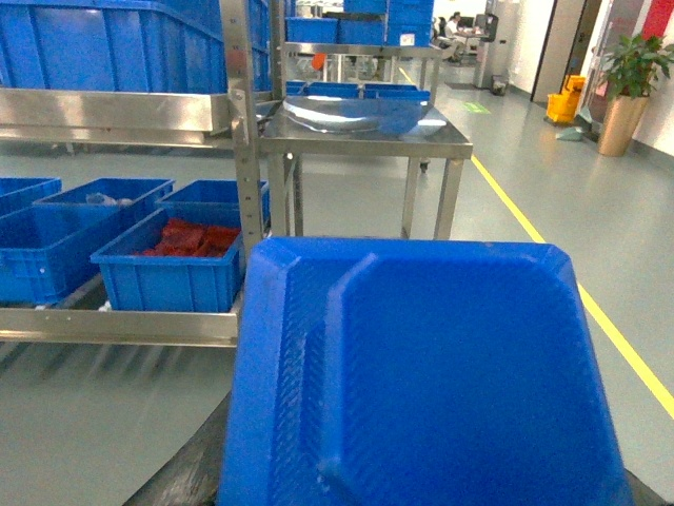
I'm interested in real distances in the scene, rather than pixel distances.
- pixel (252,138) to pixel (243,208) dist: 18.2 centimeters
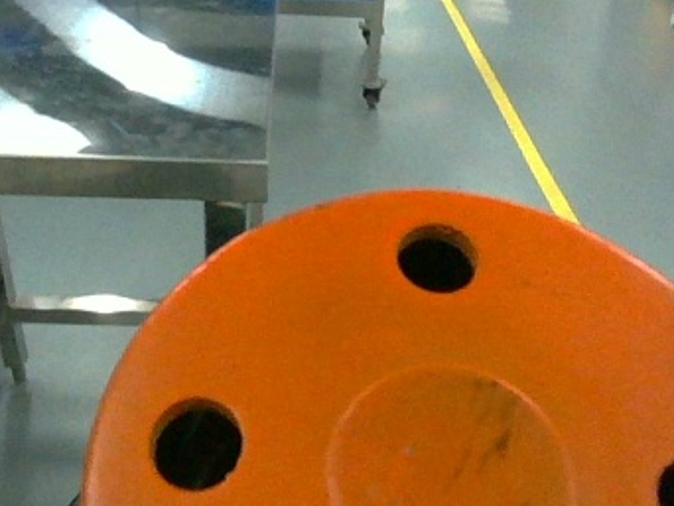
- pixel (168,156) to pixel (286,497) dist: 61.2 centimeters
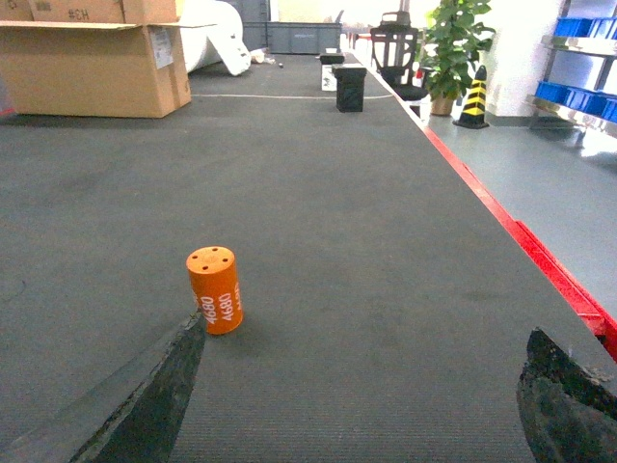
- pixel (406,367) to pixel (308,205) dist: 36.2 centimeters
